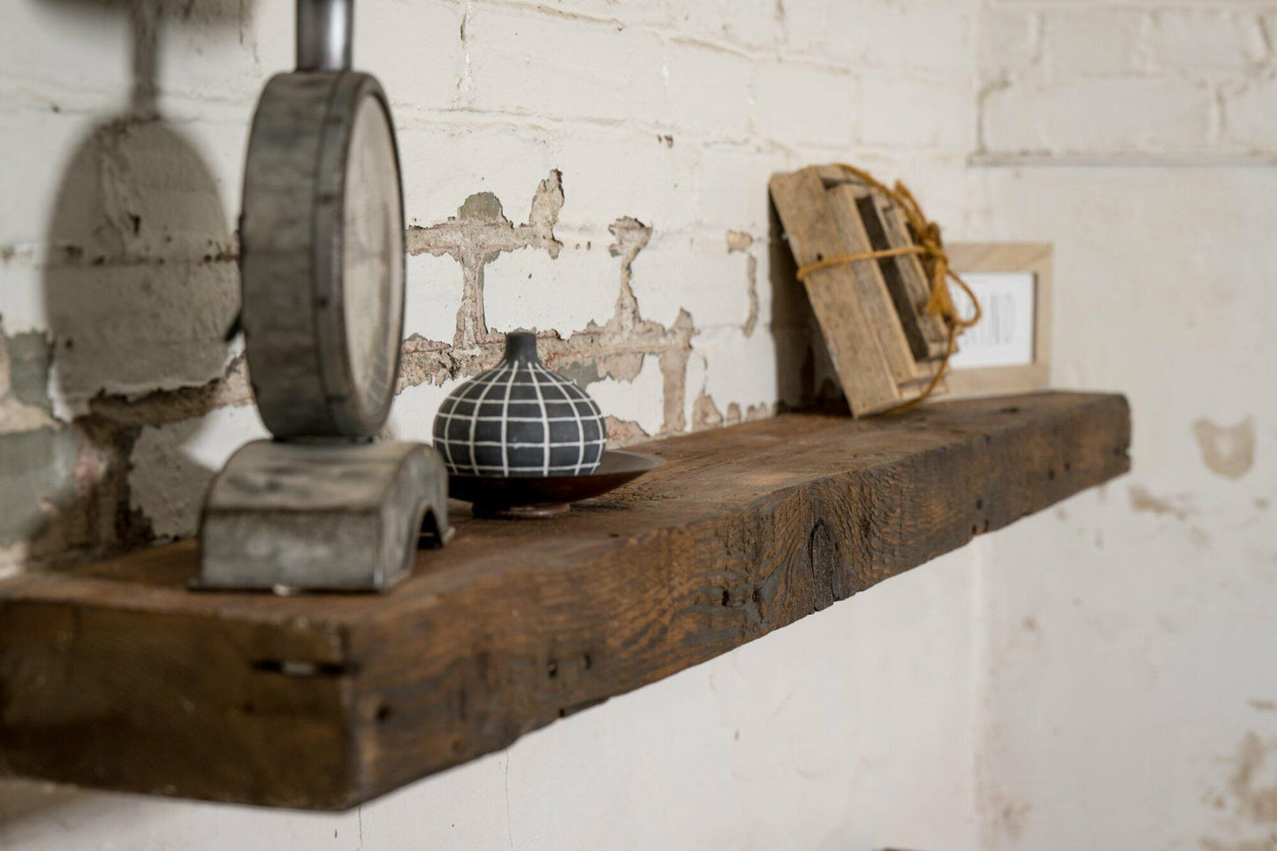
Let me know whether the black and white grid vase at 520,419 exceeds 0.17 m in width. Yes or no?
no
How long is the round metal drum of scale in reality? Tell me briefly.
Maybe 0.24 m.
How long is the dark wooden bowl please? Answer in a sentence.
I'd guess 0.16 m.
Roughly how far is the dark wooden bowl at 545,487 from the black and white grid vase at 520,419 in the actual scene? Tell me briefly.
0.05 m
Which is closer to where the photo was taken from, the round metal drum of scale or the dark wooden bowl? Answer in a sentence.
It's the round metal drum of scale.
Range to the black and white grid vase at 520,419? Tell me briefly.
1.48 m.
